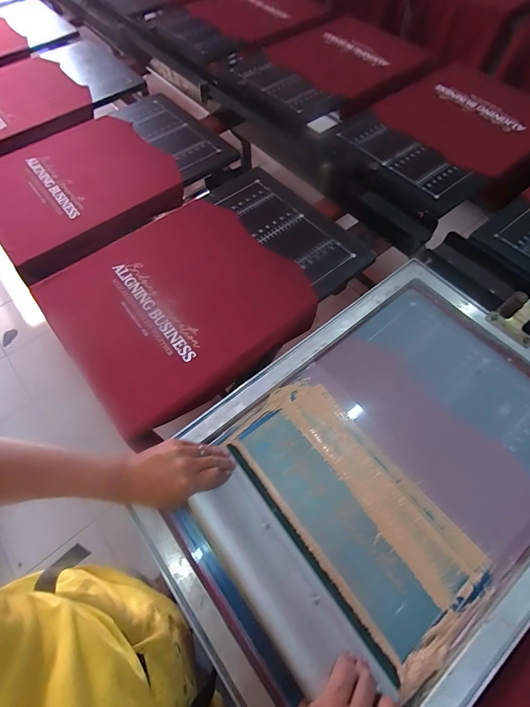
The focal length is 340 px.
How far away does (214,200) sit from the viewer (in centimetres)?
78.7

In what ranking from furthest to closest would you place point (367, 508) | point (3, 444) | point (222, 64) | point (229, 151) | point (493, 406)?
point (222, 64) > point (229, 151) > point (493, 406) > point (367, 508) > point (3, 444)

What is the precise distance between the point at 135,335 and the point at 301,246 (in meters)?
0.384

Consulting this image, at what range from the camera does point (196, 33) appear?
114.0cm

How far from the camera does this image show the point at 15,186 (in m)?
0.822

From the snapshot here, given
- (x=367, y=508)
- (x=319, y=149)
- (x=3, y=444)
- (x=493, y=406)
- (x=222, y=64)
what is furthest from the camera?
(x=222, y=64)

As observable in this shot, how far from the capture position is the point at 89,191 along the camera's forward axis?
2.904 ft

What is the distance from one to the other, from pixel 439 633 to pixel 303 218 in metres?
0.742

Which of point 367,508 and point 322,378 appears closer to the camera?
point 367,508

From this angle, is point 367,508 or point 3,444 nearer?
point 3,444

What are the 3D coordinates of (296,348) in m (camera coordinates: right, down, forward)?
(0.055, -0.007, 0.576)

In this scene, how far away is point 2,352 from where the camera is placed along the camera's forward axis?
4.915 feet

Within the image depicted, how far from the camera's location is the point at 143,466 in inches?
15.84

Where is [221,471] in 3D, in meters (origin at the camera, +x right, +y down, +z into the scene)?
(-0.056, 0.155, 0.436)

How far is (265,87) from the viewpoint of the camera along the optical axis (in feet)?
3.259

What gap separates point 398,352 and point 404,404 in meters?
0.094

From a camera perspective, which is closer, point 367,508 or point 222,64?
point 367,508

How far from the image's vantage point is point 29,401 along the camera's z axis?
1.433 meters

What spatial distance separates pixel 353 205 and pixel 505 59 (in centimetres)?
110.3

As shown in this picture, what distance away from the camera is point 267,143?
970mm

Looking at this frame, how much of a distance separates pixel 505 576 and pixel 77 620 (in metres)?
0.504

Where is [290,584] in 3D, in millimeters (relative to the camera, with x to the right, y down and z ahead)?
(30, 271, 388)

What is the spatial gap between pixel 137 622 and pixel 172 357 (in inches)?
14.69
